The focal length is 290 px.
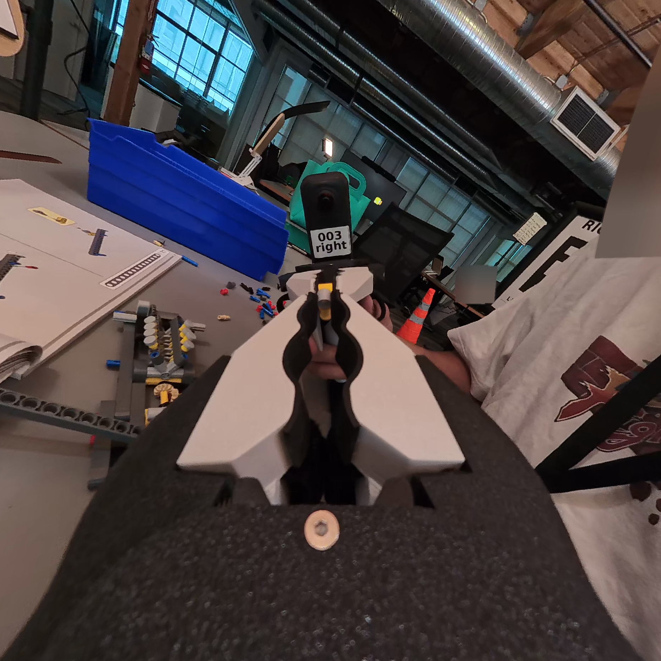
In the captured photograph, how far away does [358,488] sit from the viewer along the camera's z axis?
0.193 m

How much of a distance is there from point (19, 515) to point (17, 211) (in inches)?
12.73

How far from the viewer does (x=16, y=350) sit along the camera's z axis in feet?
0.502

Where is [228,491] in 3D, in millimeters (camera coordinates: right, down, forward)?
(-21, 34, 60)

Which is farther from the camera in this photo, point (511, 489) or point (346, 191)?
point (346, 191)

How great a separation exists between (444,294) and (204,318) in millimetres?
4299

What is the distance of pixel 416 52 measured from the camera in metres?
3.888

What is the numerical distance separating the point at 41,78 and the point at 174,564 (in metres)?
0.877

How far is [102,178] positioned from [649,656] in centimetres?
66.2

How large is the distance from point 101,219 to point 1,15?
20.4 centimetres

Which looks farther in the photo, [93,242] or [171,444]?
[93,242]

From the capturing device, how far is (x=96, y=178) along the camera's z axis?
38.5 cm

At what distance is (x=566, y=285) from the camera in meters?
0.344

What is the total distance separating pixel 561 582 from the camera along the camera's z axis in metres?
0.048

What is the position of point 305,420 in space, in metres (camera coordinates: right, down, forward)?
(-0.022, 0.079, 0.252)

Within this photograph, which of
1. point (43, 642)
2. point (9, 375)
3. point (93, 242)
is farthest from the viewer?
point (93, 242)

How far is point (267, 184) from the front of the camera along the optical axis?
2.697 meters

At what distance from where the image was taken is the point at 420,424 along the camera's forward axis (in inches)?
2.89

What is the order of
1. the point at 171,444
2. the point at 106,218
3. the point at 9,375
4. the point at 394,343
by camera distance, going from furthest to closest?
the point at 106,218, the point at 9,375, the point at 394,343, the point at 171,444

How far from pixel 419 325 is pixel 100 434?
7.343 feet

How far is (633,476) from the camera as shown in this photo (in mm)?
192

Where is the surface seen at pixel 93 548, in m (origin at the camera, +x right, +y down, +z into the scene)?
(-0.042, 0.038, 0.050)

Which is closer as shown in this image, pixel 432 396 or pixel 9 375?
pixel 432 396
